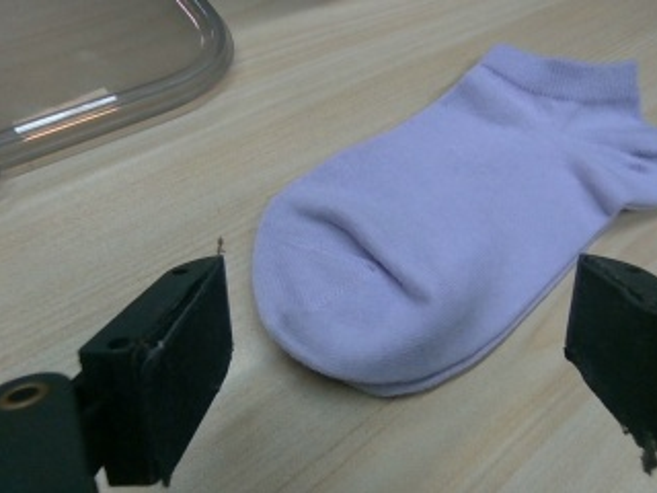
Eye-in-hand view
- What's the camera depth reading for the sock located at 465,216?
A) 0.103 metres
B) 0.246 metres
C) 0.381 metres
D) 0.159 metres
- D
- What's the camera depth reading for pixel 228,122?
A) 0.171 metres
B) 0.112 metres
- A
- What's the camera depth reading for pixel 384,214?
A) 0.044 metres
B) 0.156 metres
C) 0.083 metres
- B
- What's the camera depth reading for pixel 582,196?
A) 0.170 metres
B) 0.770 metres
C) 0.361 metres
- A
- What's the camera depth reading for pixel 553,292?
A) 0.146 metres
B) 0.433 metres
C) 0.252 metres
- A
- What's the camera depth reading for pixel 653,251?
A) 0.342 metres
B) 0.034 metres
C) 0.159 metres
D) 0.074 metres
- C
- How far away from the viewer does pixel 329,346 sit?
A) 0.060 metres
B) 0.029 metres
C) 0.125 metres
- C
- Between pixel 329,346 and the sock located at 465,216, what's the distance?
A) 0.071 metres
B) 0.132 metres
- A
